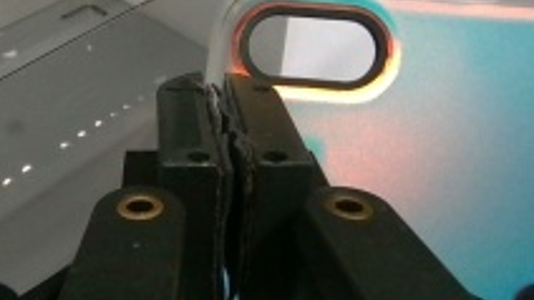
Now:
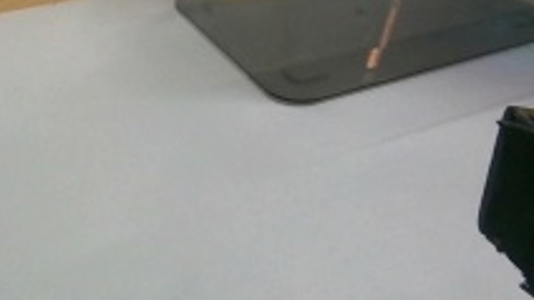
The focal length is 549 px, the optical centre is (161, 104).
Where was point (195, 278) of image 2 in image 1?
out of view
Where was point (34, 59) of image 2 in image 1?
out of view
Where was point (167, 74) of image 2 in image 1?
out of view
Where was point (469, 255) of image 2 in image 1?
out of view
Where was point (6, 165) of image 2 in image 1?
out of view
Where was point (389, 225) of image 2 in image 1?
out of view
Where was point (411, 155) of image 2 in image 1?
out of view
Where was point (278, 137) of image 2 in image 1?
out of view
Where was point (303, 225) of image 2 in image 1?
out of view
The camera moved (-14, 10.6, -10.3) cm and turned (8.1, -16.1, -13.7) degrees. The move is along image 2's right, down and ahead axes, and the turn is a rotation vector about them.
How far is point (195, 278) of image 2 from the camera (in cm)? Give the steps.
Same point in image 1: out of view, so can't triangulate
Depth by eye ~ 20.2 cm
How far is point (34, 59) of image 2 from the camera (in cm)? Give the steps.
Same point in image 1: out of view, so can't triangulate
Depth by eye ~ 35.1 cm
